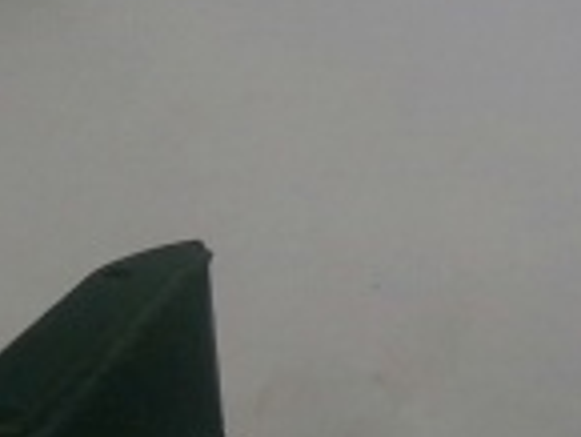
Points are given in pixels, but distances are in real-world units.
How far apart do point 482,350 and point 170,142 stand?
0.106m

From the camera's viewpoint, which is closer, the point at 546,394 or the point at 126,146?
the point at 546,394

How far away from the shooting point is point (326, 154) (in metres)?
0.223

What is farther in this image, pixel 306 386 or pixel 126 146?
pixel 126 146

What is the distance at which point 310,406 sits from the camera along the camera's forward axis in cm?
17.2

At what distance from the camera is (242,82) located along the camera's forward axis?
0.251m

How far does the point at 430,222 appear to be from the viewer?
199 mm

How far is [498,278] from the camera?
184 mm

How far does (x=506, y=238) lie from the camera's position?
0.627 ft

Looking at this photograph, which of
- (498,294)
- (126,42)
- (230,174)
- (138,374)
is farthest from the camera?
(126,42)

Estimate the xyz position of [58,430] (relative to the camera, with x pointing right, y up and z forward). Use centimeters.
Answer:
(-1.6, -1.6, 6.8)

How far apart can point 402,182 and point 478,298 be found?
4.1 cm

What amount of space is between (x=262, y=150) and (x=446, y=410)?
0.092 metres

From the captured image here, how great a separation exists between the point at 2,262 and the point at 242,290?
5.9 cm

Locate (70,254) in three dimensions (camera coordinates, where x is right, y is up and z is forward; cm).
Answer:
(-5.0, -0.9, 21.5)

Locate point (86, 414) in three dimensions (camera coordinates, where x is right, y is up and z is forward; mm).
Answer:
(-15, -15, 71)

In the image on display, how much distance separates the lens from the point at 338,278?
7.62 inches

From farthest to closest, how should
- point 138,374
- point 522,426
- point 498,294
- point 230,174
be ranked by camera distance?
point 230,174 → point 498,294 → point 522,426 → point 138,374

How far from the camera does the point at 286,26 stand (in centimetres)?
26.7

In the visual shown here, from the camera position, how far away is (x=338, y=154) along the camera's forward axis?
0.222 meters

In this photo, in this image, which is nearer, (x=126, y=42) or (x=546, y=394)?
(x=546, y=394)
